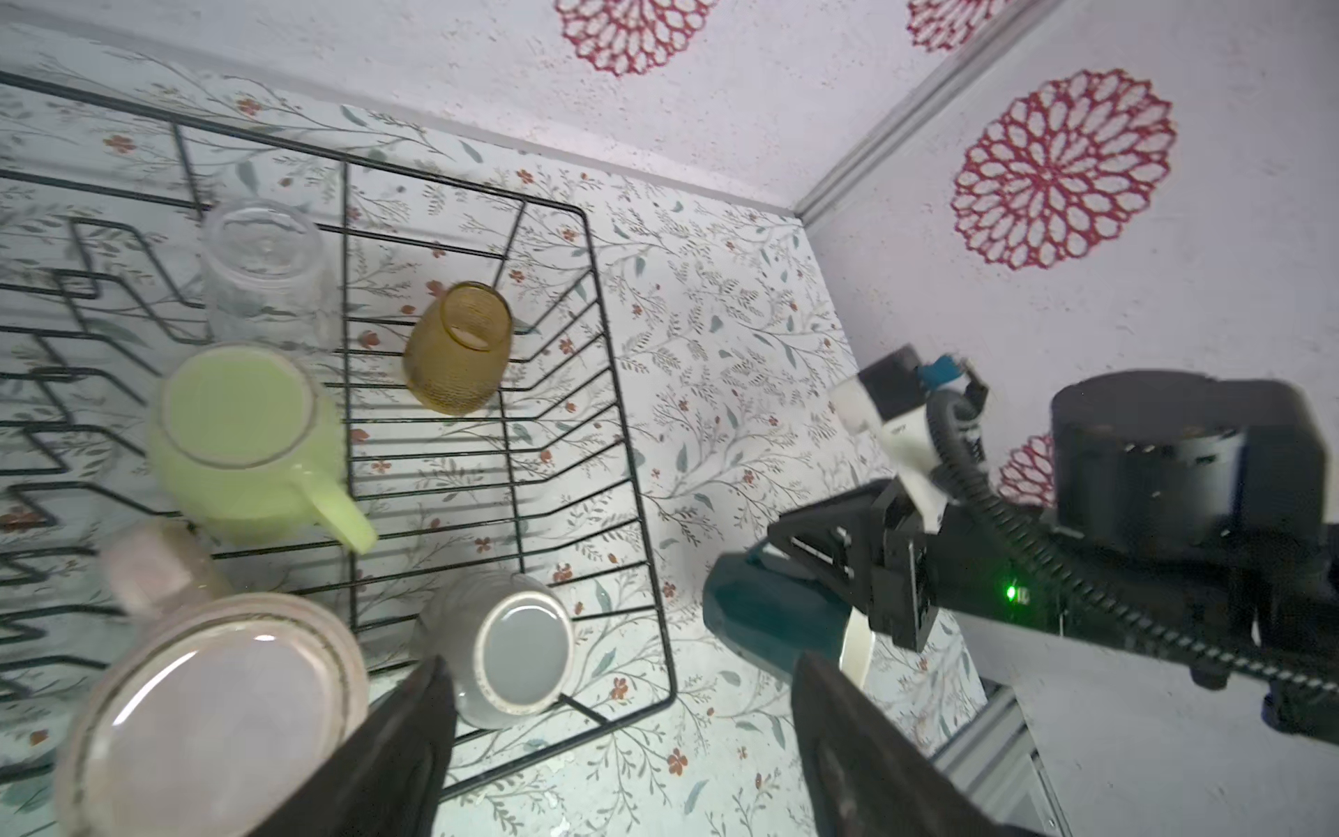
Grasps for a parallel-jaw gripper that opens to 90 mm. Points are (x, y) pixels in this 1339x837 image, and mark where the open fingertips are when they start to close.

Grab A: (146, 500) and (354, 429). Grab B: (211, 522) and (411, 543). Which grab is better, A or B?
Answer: A

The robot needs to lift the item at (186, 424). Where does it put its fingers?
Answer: [[128, 488], [363, 437]]

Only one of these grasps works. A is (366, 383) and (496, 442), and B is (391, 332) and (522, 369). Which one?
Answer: B

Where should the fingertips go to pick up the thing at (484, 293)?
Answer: [[399, 319], [519, 375]]

